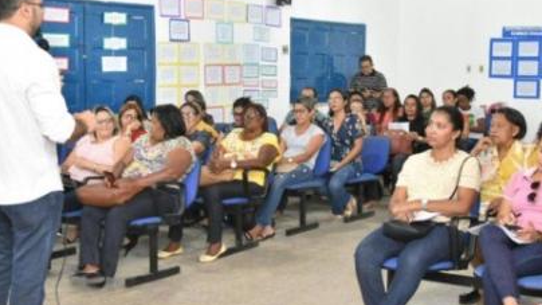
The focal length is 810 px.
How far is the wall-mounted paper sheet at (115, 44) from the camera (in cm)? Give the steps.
Opposite edges: (102, 43), (127, 43)
Actual span ≈ 24.3 cm
Span in pixels = 127 − 102 = 25 px
Depth = focal length × actual span ÷ span in pixels = 810 × 24.3 ÷ 25 = 787.3 cm
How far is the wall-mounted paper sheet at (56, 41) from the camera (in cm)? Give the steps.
Opposite edges: (43, 37), (70, 38)
Actual span ≈ 24.5 cm
Span in pixels = √((70 − 43)² + (38 − 37)²) = 27 px
Depth = focal length × actual span ÷ span in pixels = 810 × 24.5 ÷ 27 = 735.0 cm
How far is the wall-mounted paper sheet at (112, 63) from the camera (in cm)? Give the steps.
Opposite edges: (101, 64), (127, 64)
Actual span ≈ 25.9 cm
Span in pixels = 127 − 101 = 26 px
Depth = focal length × actual span ÷ span in pixels = 810 × 25.9 ÷ 26 = 806.9 cm
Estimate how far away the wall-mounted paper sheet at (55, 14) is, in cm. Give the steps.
Opposite edges: (43, 13), (70, 15)
Actual span ≈ 23.4 cm
Span in pixels = √((70 − 43)² + (15 − 13)²) = 27 px
Depth = focal length × actual span ÷ span in pixels = 810 × 23.4 ÷ 27 = 702.0 cm
